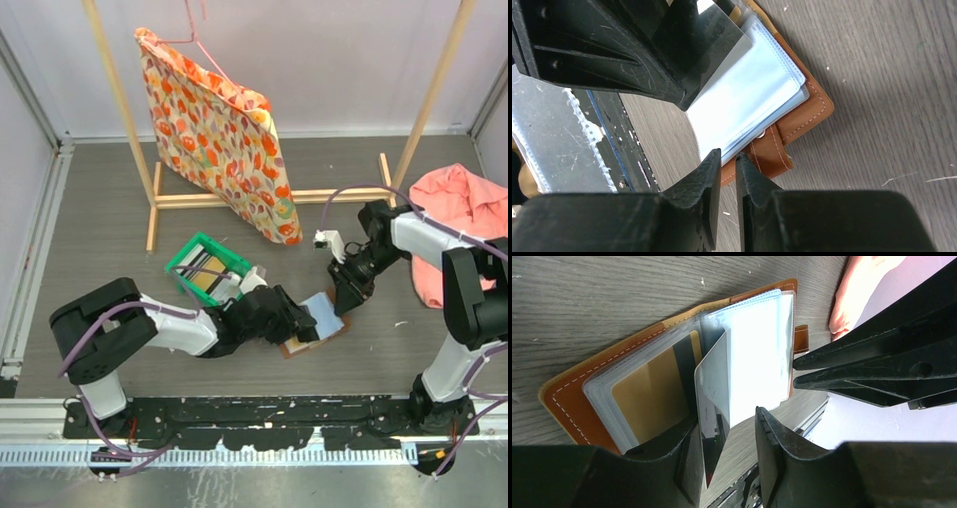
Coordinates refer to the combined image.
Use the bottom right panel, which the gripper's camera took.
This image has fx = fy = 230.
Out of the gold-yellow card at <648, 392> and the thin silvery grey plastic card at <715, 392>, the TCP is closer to the thin silvery grey plastic card.
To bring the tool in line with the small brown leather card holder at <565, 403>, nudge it left.
